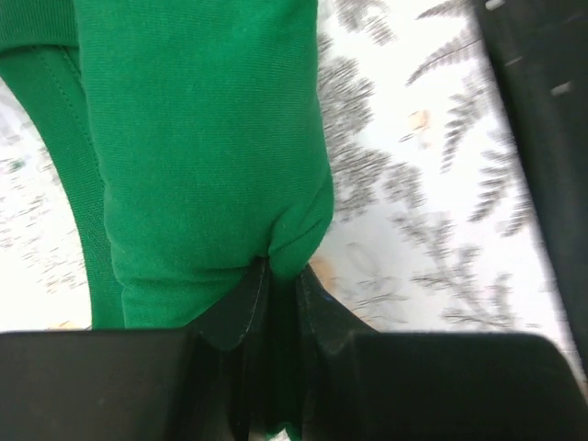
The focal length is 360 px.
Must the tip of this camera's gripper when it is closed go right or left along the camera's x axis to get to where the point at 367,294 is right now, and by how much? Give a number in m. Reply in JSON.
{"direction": "right", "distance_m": 0.040}

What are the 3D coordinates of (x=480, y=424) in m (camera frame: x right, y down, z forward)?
(0.016, 0.016, 0.029)

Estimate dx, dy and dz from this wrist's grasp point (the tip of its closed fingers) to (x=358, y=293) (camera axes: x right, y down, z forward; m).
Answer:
(0.036, 0.016, 0.025)

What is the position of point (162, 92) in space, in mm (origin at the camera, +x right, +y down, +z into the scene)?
(-36, -38, 105)

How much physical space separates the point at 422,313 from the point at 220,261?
11.2 centimetres

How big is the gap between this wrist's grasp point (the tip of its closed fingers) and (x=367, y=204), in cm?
5.0

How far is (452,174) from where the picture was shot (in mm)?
168

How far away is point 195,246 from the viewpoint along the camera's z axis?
11.6 cm

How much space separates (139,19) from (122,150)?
37 millimetres

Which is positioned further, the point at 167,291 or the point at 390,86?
the point at 390,86

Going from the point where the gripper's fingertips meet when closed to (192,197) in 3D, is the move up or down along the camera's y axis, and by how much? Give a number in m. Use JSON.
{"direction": "up", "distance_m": 0.026}

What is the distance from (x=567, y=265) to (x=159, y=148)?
20.4 centimetres

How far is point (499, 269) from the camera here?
0.179 metres

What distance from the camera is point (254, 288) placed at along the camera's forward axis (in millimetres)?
109

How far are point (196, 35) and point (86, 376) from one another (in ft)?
0.320

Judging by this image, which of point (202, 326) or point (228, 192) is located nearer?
point (202, 326)

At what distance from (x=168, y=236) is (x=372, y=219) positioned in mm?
95

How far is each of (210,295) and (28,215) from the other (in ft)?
0.312

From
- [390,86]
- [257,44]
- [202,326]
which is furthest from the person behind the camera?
[390,86]

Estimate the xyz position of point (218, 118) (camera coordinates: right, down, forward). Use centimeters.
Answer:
(-2.0, -3.1, 10.7)

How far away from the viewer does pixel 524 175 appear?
173mm

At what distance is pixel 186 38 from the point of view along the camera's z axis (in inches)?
4.00

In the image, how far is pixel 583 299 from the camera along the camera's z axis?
7.39 inches

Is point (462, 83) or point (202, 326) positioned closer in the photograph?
point (202, 326)

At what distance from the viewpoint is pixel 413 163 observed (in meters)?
0.166

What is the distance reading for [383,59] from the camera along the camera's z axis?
0.512ft

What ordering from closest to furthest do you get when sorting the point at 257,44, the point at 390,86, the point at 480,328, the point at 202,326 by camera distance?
the point at 202,326
the point at 257,44
the point at 390,86
the point at 480,328
